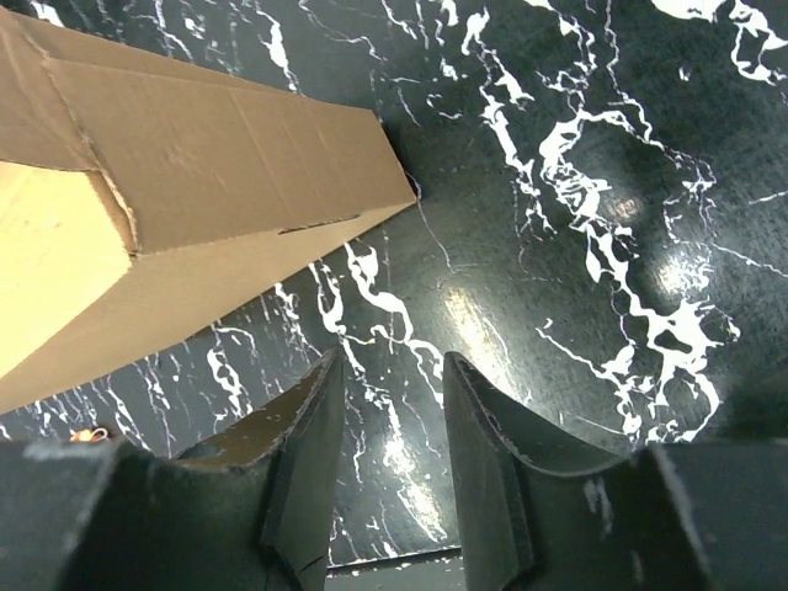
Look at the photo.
lateral move to align with the box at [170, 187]: Left: 6.7 cm
forward gap from fingertips along the tool axis to the box: 3.9 cm
